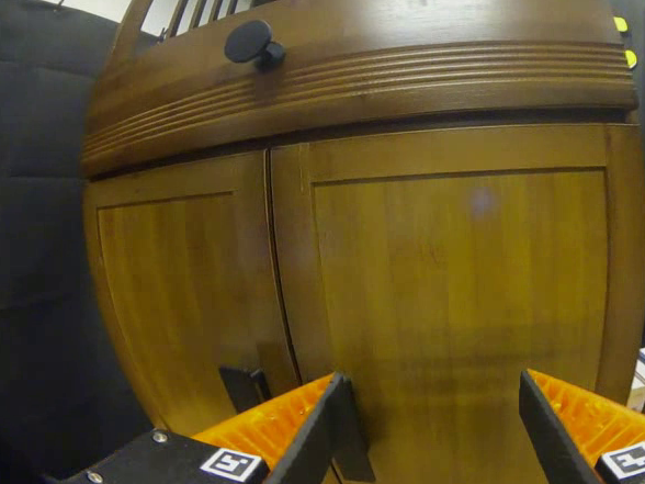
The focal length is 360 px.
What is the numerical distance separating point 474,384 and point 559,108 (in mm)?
247

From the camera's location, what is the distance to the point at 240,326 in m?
0.303

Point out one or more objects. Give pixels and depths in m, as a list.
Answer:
- round knob (250, 44): 0.219 m

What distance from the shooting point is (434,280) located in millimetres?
236

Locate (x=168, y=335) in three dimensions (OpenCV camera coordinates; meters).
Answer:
(-0.174, 0.111, 0.343)

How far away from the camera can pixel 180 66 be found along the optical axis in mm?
294

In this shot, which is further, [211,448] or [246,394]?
[246,394]

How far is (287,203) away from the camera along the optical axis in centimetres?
26.6

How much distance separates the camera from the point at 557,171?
0.189m

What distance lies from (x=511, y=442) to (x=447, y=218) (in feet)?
0.787

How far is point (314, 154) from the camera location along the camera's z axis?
0.826 ft

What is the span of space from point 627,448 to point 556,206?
0.188 metres

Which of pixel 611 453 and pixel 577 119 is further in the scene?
pixel 577 119

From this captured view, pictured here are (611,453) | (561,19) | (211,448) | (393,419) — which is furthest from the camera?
(393,419)

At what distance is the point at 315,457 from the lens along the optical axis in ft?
0.348

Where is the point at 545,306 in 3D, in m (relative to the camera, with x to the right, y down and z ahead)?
(0.153, 0.056, 0.207)

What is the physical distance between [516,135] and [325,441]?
0.747 feet

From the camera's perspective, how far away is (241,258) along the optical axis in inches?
11.39
